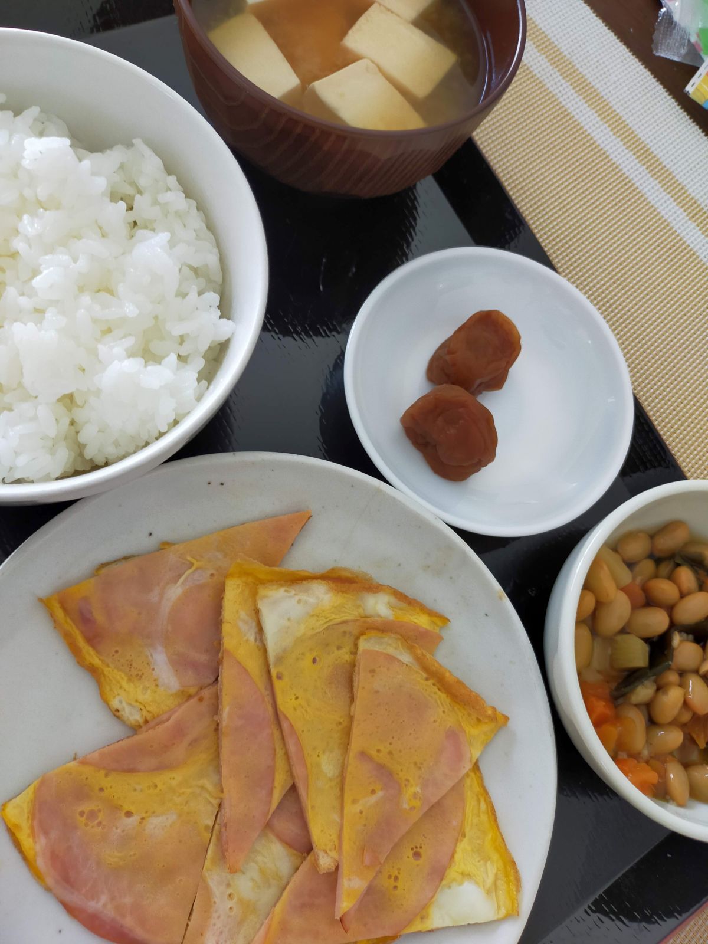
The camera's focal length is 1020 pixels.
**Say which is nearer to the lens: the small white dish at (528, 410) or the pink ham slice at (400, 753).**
pink ham slice

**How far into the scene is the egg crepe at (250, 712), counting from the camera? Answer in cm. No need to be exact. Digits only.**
29

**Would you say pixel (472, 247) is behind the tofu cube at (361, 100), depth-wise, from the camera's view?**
yes

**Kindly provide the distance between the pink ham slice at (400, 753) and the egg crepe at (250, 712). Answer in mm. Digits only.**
45

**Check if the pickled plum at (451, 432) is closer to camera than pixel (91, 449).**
no

